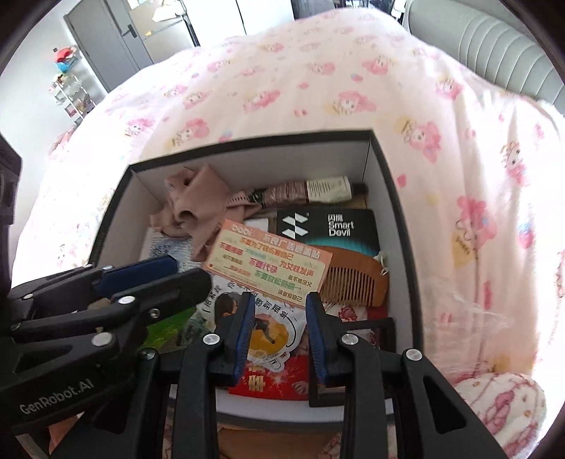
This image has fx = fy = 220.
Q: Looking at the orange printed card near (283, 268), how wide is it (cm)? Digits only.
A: 5.4
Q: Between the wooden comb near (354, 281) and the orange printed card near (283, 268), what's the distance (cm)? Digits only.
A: 6.3
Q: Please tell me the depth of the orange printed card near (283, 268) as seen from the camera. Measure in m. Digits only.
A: 0.191
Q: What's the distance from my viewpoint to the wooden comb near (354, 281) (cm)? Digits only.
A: 17.9
